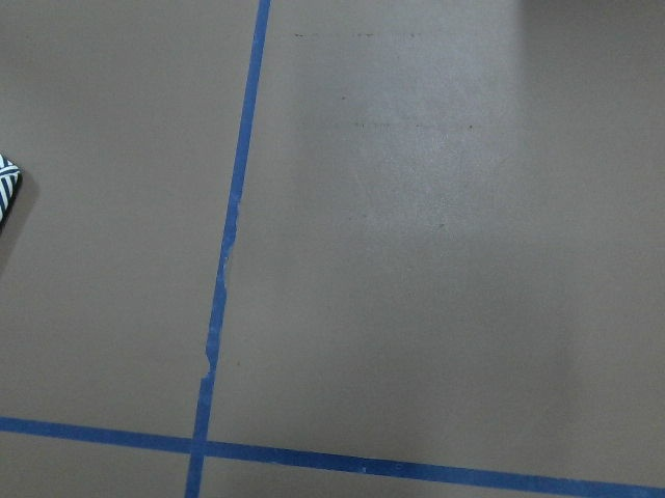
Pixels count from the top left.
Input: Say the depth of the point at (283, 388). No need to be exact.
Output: 33 cm
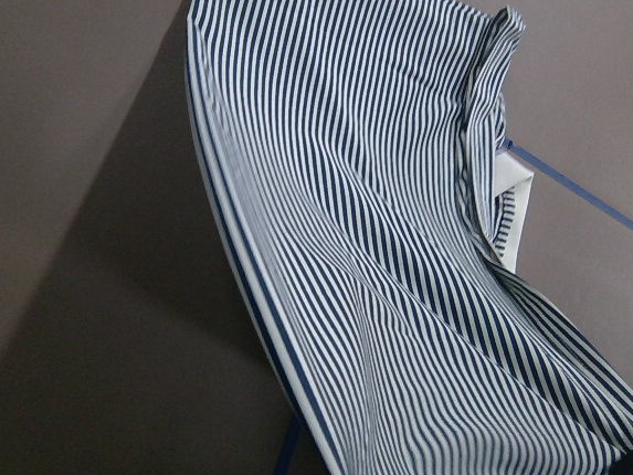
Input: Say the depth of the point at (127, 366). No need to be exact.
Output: 31 cm
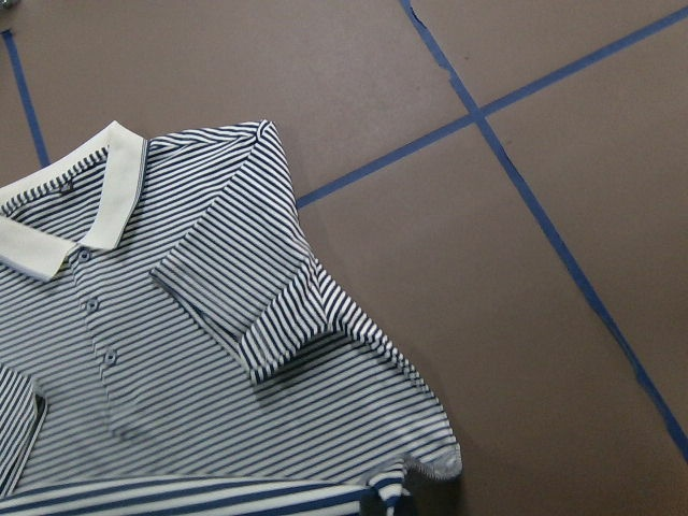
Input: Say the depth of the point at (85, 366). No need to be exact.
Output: 44 cm
